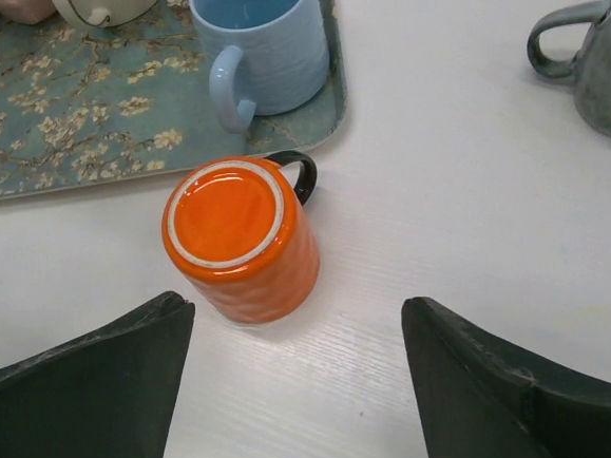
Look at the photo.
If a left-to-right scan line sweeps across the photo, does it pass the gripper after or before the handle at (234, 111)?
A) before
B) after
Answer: B
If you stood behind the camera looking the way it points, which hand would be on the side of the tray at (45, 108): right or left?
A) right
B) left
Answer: B
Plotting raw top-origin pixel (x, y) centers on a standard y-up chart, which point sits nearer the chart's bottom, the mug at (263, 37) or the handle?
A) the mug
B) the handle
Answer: A
